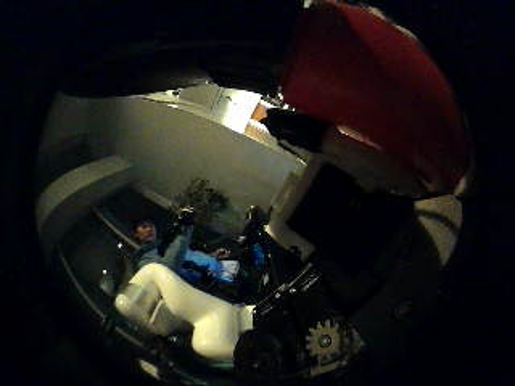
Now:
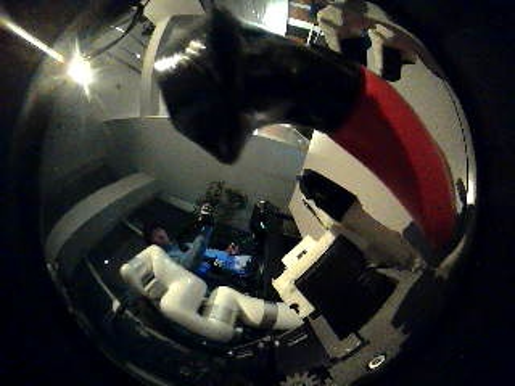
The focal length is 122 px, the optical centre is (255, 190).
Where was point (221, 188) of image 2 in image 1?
[204, 187]
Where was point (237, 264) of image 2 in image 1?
[226, 271]
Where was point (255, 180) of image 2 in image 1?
[241, 183]
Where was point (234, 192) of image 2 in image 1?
[215, 192]
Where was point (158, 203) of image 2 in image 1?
[131, 193]
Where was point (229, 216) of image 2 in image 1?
[207, 217]
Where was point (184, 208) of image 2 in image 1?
[159, 202]
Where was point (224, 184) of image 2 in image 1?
[208, 182]
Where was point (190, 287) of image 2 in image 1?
[225, 316]
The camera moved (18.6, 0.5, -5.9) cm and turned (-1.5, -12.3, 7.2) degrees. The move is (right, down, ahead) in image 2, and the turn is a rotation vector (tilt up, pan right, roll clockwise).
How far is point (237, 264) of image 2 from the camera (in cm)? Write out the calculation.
In image 1: (226, 271)
Lens distortion: too large to triangulate
Depth by eye ≈ 94.4 cm
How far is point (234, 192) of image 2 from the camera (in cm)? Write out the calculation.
In image 1: (215, 192)
Lens distortion: small
Without the rotation = (215, 192) rotated by (1.5, 12.3, -7.2) degrees = (243, 192)
Shift in x = 243 − 234 = 9 px, too small to triangulate
Depth by eye ≈ 218.5 cm
